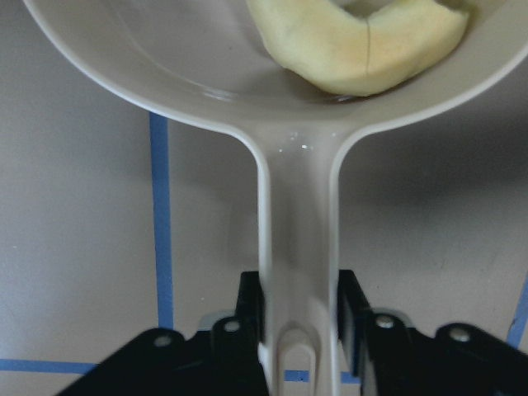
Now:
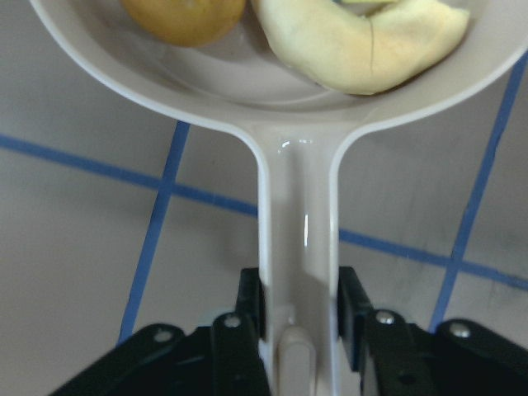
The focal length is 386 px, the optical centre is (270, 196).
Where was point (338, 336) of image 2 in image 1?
moved
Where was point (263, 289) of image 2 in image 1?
moved
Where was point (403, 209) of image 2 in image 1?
hidden
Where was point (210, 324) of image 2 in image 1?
on the gripper
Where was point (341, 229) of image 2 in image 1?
hidden
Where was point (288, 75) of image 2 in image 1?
hidden
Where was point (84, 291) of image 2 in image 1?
out of view
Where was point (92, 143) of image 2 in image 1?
[75, 350]
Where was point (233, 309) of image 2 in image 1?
on the gripper
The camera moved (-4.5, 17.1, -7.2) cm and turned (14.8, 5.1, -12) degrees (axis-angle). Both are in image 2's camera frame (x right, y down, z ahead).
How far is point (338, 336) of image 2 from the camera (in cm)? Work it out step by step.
In image 1: it moved, so can't triangulate
Estimated depth ≈ 15.0 cm
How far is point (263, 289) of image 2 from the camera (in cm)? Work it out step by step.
In image 1: it moved, so can't triangulate
Estimated depth ≈ 15.1 cm
